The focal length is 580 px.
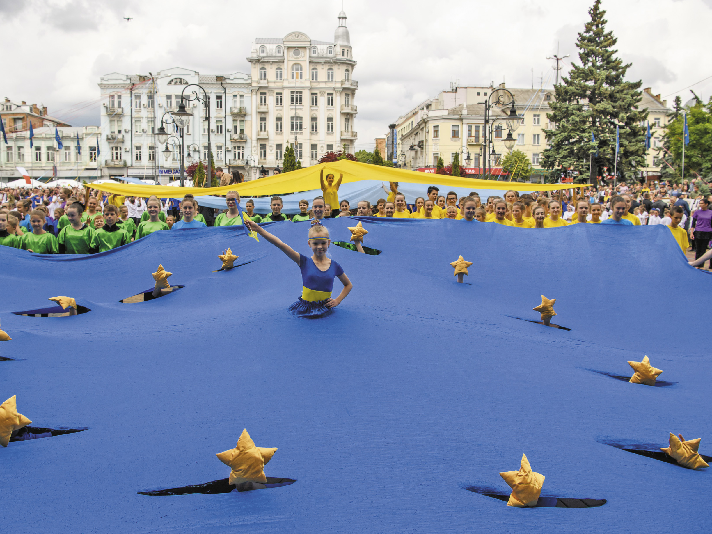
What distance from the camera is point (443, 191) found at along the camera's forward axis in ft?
63.8

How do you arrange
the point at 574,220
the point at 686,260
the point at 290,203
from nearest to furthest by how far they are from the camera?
the point at 686,260
the point at 574,220
the point at 290,203

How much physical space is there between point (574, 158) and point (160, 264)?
34.0 meters

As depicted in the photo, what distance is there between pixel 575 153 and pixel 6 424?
37.4 meters

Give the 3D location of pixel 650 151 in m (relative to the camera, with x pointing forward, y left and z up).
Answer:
(71.01, -36.15, 14.14)

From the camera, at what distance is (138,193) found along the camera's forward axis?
9.93 m

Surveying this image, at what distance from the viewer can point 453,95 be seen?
246 feet

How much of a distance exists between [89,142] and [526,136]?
166 feet

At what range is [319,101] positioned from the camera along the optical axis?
64.6m

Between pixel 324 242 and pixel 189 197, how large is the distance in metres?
4.12

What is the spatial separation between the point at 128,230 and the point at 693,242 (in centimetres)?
1315

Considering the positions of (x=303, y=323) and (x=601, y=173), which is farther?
(x=601, y=173)

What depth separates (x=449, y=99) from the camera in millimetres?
75064

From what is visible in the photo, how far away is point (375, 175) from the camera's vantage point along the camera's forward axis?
340 inches

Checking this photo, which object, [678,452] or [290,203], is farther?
[290,203]

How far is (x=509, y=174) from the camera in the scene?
49.9m

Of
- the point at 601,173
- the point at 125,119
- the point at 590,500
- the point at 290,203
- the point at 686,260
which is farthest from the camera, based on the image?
the point at 125,119

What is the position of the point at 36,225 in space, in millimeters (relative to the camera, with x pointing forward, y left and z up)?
(7602, 4221, 551)

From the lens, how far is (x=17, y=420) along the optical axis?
9.70ft

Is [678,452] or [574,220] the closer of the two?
[678,452]

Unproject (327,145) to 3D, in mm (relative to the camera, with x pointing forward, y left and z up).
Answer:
(64857, 3245, 13612)

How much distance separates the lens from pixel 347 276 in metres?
5.21

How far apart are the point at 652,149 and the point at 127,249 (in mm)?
71674
